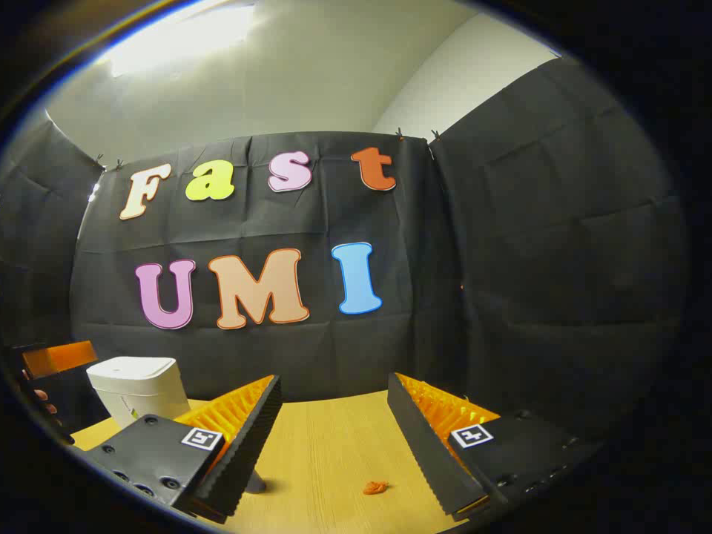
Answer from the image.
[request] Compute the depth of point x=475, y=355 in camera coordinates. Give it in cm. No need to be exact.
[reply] Approximately 89 centimeters.
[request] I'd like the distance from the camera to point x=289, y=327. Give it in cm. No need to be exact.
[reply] Around 81 centimeters.
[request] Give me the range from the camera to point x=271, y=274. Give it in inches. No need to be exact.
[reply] That's 33 inches.
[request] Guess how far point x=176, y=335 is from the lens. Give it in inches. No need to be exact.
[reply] Around 28 inches.
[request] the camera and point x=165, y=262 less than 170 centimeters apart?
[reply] Yes
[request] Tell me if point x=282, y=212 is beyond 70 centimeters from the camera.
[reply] Yes
